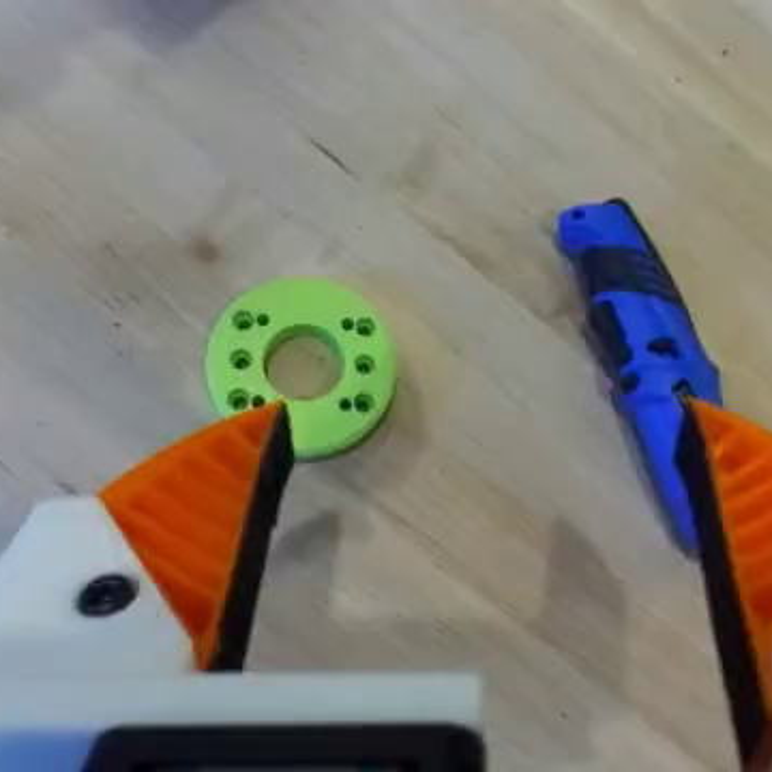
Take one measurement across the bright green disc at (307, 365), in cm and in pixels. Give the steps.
True span: about 9.1 cm
Edges: (221, 316), (387, 410)
Apparent span = sqrt((387 - 221)^2 + (410 - 316)^2) = 191 px
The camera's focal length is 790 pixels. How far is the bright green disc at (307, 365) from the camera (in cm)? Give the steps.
Depth = focal length * true span / apparent span = 790 * 9.1 / 191 = 37.6 cm
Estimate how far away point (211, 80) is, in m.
0.424
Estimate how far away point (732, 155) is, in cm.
49.8
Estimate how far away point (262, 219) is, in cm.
41.1
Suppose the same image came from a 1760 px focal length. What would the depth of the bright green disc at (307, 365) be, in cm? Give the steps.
Depth = focal length * true span / apparent span = 1760 * 9.1 / 191 = 83.9 cm
